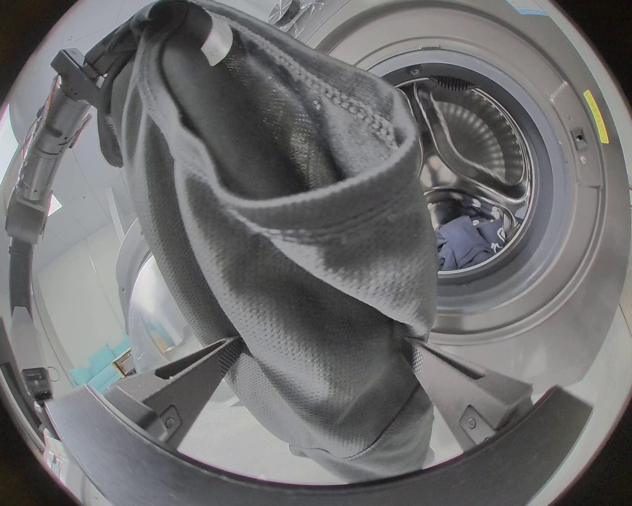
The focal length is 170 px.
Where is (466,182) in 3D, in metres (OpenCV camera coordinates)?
(0.356, -0.166, 0.308)

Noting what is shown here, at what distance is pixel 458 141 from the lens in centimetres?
28.3

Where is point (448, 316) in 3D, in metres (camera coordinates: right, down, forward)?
(0.196, 0.095, 0.205)

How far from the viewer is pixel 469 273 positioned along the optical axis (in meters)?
0.22

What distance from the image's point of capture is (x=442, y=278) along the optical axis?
0.805 feet

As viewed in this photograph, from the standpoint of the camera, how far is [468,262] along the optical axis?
231 millimetres

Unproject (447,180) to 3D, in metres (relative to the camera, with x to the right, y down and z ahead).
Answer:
(0.316, -0.175, 0.332)

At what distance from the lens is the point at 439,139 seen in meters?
0.30

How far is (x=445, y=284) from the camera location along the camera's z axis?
0.768ft

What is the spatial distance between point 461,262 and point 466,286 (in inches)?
2.17

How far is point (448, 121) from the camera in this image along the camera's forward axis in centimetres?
28.1

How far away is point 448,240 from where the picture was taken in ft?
0.92

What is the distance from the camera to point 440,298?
20.8 centimetres
